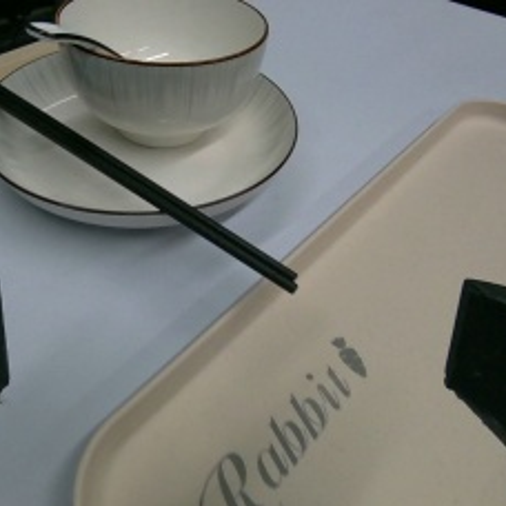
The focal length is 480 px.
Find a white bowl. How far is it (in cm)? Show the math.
Location: (163, 94)
Edge pixels: (72, 73), (258, 73)
Apparent size = 258 - 72 = 186 px
Physical size ≈ 9.7 cm
Distance from the camera = focal length × physical size / apparent size = 480 × 9.7 / 186 = 25.0 cm
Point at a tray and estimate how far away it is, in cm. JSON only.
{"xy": [300, 429], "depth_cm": 18.7}
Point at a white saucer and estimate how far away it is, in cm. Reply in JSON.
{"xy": [214, 171], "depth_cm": 28.0}
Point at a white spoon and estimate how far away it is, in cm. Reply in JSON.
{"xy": [41, 29], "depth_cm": 20.4}
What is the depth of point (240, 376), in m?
0.202
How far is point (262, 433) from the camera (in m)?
0.185
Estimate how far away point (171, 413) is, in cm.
18.9
